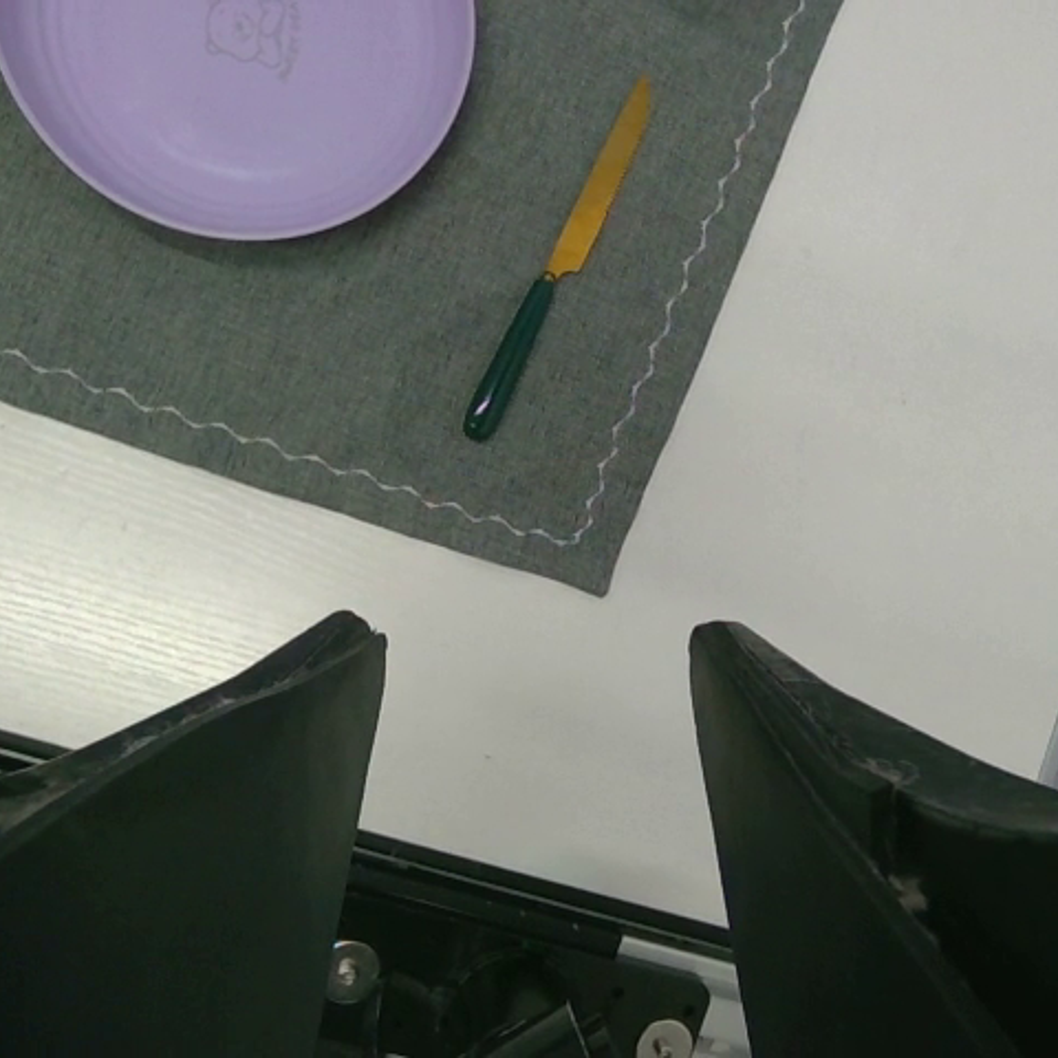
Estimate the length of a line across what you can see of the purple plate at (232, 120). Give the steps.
Actual size ≈ 17.3 cm
Edge pixels: (29, 120), (452, 120)
Apparent size = 452 − 29 = 423 px
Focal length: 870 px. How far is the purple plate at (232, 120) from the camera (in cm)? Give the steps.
Distance = focal length × actual size ÷ apparent size = 870 × 17.3 ÷ 423 = 35.6 cm
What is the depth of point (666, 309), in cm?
42.6
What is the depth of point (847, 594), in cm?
44.8
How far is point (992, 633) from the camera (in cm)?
46.5
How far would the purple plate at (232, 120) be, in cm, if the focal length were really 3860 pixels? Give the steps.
Distance = focal length × actual size ÷ apparent size = 3860 × 17.3 ÷ 423 = 157.9 cm
